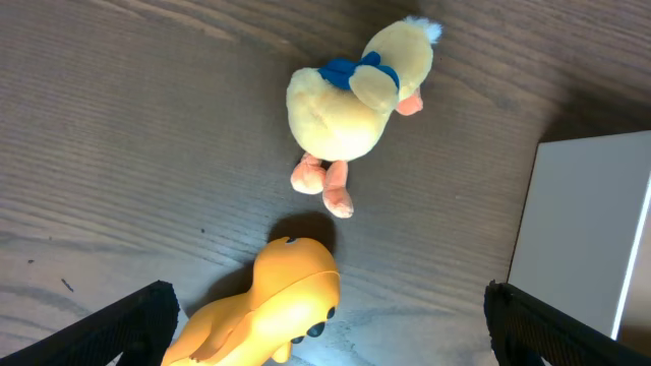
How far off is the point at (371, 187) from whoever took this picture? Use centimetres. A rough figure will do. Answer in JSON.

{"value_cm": 27}

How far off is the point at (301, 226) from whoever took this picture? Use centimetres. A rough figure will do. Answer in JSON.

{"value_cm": 27}

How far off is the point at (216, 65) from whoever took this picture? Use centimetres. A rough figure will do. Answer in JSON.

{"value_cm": 26}

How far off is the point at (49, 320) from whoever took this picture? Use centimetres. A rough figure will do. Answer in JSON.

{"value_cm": 26}

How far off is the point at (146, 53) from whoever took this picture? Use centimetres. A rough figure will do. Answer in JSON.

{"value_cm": 26}

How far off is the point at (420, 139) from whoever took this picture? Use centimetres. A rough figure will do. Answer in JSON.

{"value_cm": 28}

